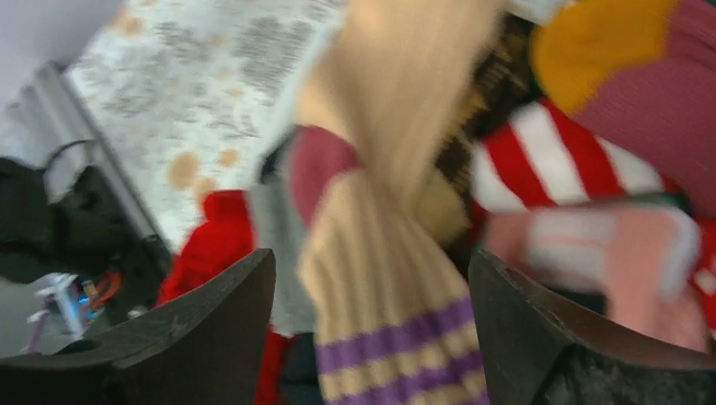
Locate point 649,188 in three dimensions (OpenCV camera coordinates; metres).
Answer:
(0.113, -0.005, 0.179)

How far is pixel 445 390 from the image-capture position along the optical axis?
176 mm

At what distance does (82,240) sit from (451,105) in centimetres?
36.8

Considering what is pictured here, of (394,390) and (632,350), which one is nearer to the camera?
(632,350)

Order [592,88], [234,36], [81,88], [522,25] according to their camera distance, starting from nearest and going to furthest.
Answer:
[592,88] < [522,25] < [234,36] < [81,88]

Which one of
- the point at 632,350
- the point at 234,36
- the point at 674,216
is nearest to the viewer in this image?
the point at 632,350

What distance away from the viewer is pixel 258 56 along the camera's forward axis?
46.8 centimetres

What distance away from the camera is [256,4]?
48.8 centimetres

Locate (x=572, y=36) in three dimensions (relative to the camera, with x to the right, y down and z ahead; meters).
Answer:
(0.092, -0.071, 0.198)

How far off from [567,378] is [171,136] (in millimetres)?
484

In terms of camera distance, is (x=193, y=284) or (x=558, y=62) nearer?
(x=558, y=62)

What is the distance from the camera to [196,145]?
0.474m

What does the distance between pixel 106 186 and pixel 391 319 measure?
43.1 cm

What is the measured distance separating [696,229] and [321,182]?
0.142 meters

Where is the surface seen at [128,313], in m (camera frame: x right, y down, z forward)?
(-0.213, 0.103, 0.444)

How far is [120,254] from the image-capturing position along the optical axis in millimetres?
463

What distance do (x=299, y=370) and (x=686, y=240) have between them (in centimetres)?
16.0

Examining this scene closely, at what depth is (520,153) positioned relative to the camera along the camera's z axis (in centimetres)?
20.3

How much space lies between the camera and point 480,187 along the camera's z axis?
0.697 feet

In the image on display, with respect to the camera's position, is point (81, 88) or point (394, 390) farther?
point (81, 88)

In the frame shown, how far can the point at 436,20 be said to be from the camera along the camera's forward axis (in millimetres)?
217

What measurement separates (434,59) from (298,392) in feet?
0.520

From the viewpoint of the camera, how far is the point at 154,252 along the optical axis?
1.505ft
